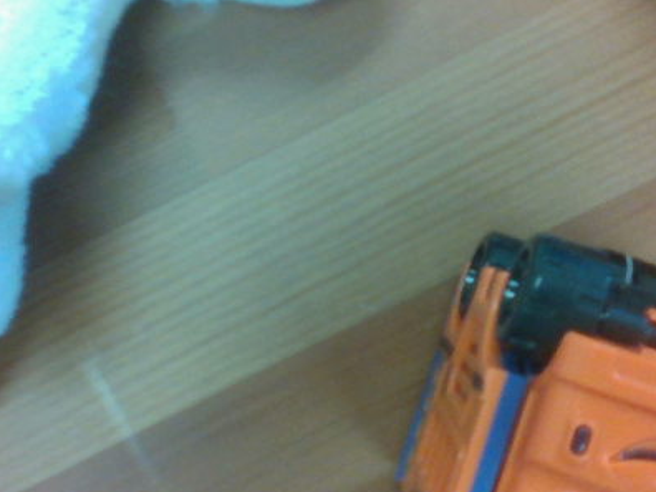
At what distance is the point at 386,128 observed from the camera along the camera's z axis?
0.700 ft

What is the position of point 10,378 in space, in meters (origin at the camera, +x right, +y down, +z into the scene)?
(-0.068, 0.028, 0.214)

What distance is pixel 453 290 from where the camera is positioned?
21.4 cm

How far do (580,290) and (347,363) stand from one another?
7.5cm

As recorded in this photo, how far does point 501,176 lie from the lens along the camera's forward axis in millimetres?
214

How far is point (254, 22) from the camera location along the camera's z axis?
213 mm

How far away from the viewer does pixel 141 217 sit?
0.21 metres

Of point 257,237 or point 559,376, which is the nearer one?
point 559,376

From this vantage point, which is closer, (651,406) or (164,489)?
(651,406)

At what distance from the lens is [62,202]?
0.21 metres

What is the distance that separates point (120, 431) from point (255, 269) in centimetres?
4.5

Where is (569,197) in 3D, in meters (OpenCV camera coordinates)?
(0.051, -0.010, 0.214)

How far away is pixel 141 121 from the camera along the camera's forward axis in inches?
8.40

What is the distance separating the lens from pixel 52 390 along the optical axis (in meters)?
0.21

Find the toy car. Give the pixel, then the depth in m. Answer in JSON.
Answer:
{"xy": [603, 474], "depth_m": 0.141}

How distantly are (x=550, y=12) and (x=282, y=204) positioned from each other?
0.229 ft

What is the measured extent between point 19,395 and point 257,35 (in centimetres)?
9.2
